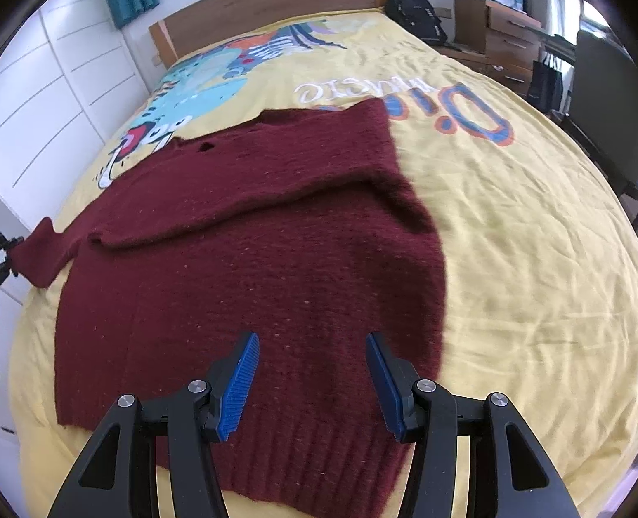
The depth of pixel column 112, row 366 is 0.181 m.
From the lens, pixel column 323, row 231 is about 0.209 m away.
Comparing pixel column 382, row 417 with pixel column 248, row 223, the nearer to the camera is pixel column 382, row 417.
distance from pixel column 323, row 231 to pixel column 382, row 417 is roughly 0.147 m
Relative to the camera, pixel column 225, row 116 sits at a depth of 0.415 m.
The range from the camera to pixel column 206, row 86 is 0.656 m.
